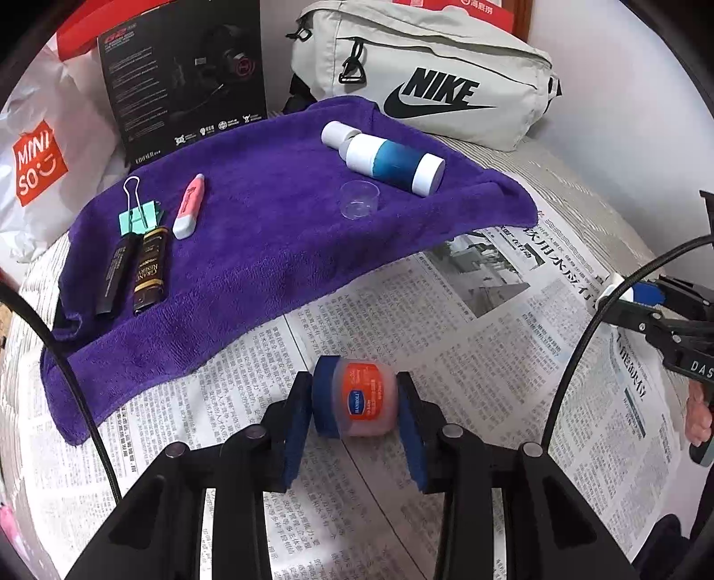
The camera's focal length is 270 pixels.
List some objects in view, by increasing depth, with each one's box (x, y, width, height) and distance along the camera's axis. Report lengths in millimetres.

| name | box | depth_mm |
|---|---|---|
| green binder clip | [119, 175, 45, 61] | 172 |
| purple towel | [42, 96, 495, 349] | 172 |
| blue white bottle | [322, 121, 123, 76] | 184 |
| clear plastic cup | [340, 180, 40, 40] | 197 |

